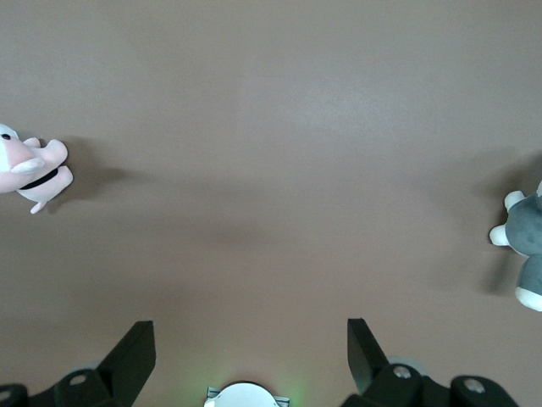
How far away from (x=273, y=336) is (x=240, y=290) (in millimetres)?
125

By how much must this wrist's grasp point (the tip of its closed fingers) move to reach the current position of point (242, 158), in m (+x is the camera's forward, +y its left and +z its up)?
(0.466, 0.048, 0.148)

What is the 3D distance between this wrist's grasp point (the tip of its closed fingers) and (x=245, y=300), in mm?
543

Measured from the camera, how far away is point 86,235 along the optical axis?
0.668 meters

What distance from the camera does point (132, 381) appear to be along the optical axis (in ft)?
0.410

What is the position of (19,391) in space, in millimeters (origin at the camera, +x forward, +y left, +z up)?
(97, 75, -55)

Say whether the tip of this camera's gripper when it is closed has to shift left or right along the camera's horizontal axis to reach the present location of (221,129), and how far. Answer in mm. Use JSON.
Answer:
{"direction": "left", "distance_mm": 87}

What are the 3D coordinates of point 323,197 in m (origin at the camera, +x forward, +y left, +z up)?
(0.640, -0.099, 0.013)

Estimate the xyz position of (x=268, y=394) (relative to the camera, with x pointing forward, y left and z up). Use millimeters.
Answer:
(724, 9, -422)

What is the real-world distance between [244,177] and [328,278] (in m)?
0.266

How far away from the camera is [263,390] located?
2.379 feet

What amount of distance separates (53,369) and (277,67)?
809mm

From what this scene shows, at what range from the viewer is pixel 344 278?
67.0 cm

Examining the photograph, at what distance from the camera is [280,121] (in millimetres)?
614

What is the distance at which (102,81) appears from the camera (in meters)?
0.608

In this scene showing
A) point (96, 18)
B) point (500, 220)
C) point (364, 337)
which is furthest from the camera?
point (500, 220)

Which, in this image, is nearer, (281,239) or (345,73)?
(345,73)

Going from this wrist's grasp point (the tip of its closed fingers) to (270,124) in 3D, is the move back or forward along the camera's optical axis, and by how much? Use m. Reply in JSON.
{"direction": "forward", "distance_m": 0.452}

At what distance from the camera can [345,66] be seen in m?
0.591

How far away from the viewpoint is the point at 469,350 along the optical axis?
2.276 ft

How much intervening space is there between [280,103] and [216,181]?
0.191 meters

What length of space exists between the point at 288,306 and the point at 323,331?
93mm

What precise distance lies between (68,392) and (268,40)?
1.986 feet

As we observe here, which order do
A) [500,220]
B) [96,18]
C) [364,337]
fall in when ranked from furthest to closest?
[500,220]
[96,18]
[364,337]

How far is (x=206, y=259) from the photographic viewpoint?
2.201 ft

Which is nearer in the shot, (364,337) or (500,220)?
(364,337)

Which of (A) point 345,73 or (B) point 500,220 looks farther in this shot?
(B) point 500,220
